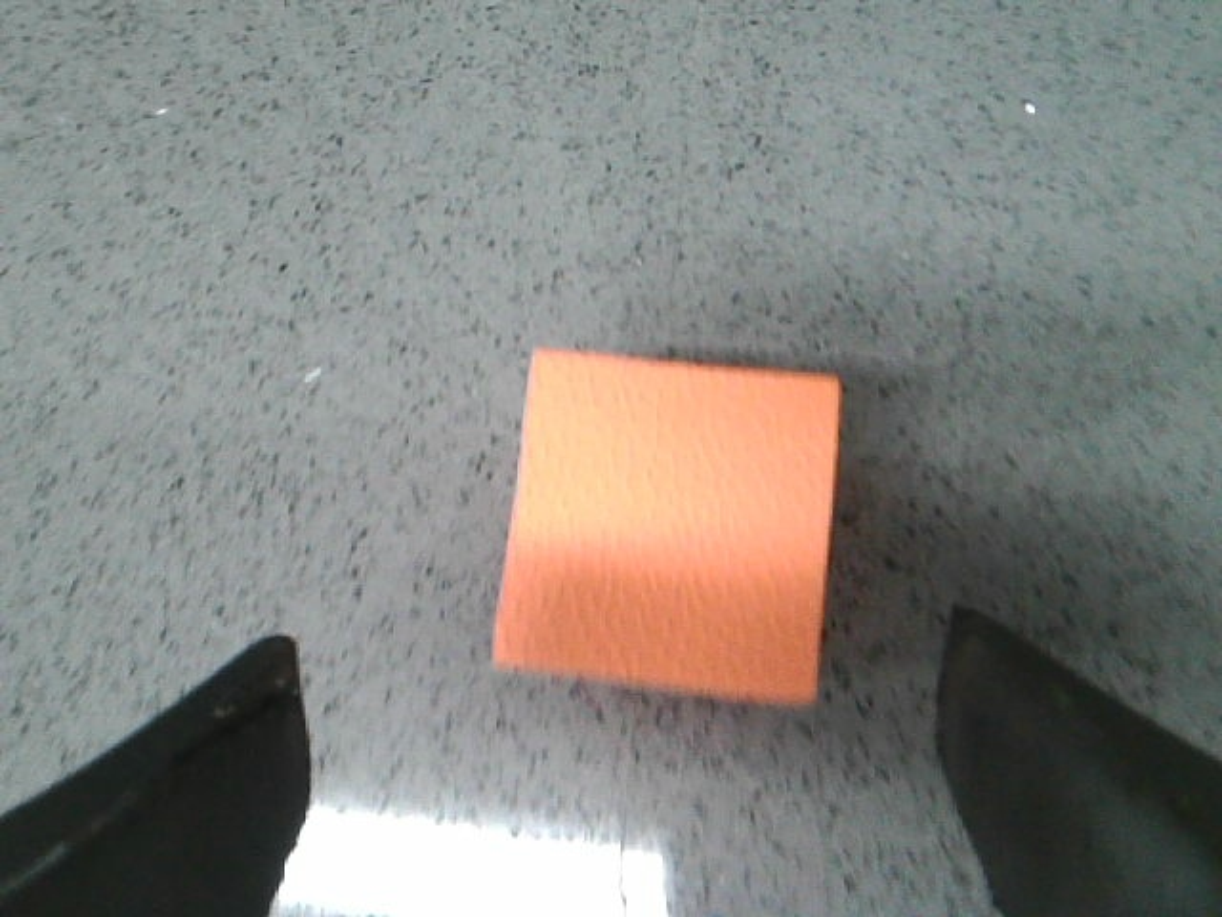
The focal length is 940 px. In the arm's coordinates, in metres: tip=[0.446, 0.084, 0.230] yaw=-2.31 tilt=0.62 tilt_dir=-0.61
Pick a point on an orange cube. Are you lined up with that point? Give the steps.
Orange cube: pixel (673, 526)
Spot straight below the gripper: (657, 690)
Error right in the image ~ 0.004 m
Error up in the image ~ 0.030 m
Image right, in the arm's axes = (cos(yaw), sin(yaw)) = (cos(-2.31), sin(-2.31)) = (-0.674, -0.739)
Image up, in the arm's axes = (-sin(yaw), cos(yaw)) = (0.739, -0.674)
Move = error right * image right + error up * image up = 0.004 * (-0.674, -0.739) + 0.030 * (0.739, -0.674) = (0.019, -0.023) m
Goal = tip + move = (0.446, 0.084) + (0.019, -0.023) = (0.465, 0.061) m
Distance to move = sqrt(0.019**2 + (-0.023)**2) = 0.030 m
Lined up (within 0.02 m)? 0.030 >= 0.02, so no
